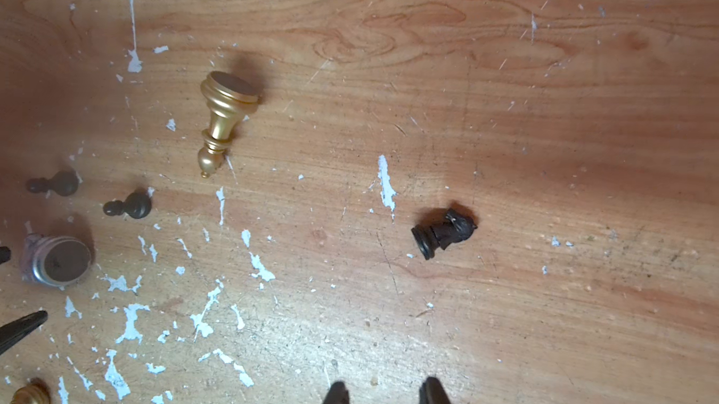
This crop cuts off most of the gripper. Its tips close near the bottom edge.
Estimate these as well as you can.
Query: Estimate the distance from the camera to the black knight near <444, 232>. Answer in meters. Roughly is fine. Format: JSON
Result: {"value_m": 0.18}
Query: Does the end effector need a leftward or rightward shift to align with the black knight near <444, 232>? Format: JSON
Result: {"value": "right"}
